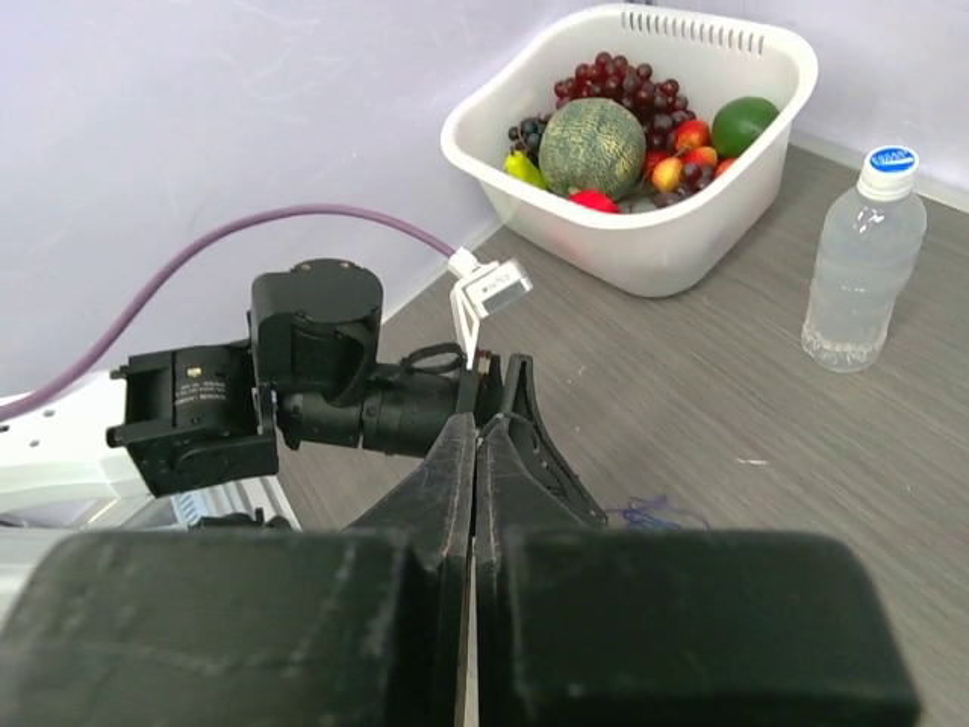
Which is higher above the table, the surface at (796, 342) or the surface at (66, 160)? surface at (66, 160)
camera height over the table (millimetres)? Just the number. 516
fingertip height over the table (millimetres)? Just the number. 391
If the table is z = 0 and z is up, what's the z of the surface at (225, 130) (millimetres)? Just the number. 267
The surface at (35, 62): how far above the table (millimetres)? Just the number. 394
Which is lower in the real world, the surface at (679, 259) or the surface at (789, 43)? surface at (679, 259)
